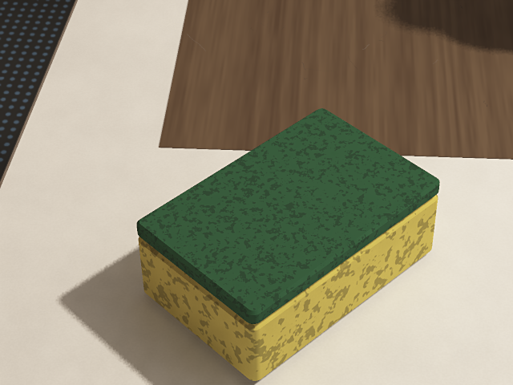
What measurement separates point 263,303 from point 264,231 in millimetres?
32

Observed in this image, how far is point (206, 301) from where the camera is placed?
37.5 cm

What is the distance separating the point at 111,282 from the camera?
41.5 centimetres

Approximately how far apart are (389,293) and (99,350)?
0.10 meters

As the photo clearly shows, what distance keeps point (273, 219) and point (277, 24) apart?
167 millimetres

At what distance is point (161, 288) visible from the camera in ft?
1.30

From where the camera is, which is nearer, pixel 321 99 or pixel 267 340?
pixel 267 340

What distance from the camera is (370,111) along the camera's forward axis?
484 mm

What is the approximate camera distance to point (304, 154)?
0.41 m

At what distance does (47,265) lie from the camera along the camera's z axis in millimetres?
421

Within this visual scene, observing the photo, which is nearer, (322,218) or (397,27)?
(322,218)

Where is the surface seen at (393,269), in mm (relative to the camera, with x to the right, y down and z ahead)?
(47, 27, 408)

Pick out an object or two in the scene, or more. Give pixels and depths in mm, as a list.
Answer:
- sponge (287, 240): 380 mm

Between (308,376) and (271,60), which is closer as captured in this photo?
(308,376)

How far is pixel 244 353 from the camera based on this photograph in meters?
0.37

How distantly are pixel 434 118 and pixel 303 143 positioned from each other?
86mm

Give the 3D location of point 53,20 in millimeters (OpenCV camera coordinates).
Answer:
(-381, -323, 2207)

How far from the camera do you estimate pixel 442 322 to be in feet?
1.31
